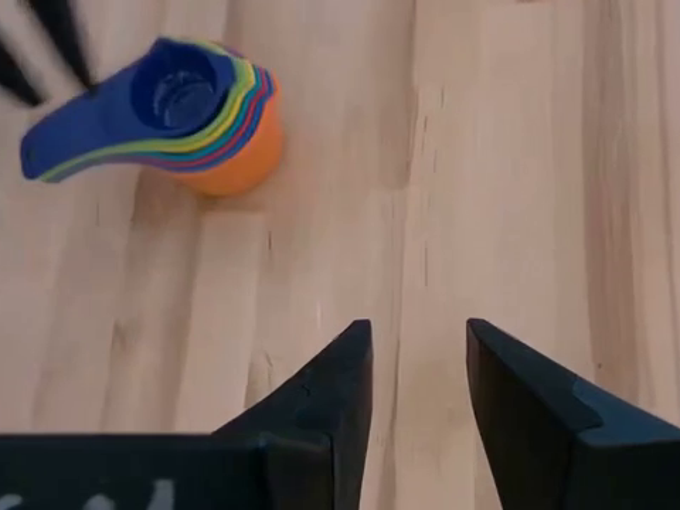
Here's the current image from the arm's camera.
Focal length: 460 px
Input: Is the gap between the camera and the measuring cups at <186, 116> smaller than 20cm?
A. No
B. Yes
Output: A. No
Input: Looking at this photo, what's the depth of the surface at <539, 289>?
A. 27.1cm
B. 177.1cm
C. 50.6cm
D. 94.7cm
Output: A. 27.1cm
Input: What's the length of the vector from the surface at <149, 150> to the measuring cups at <186, 116>?
A. 15.1cm
B. 4.8cm
C. 8.5cm
D. 2.7cm
Output: D. 2.7cm
Input: Let me check the distance from the surface at <412, 186> to the surface at <539, 289>.
A. 15.4cm
B. 10.2cm
Output: B. 10.2cm
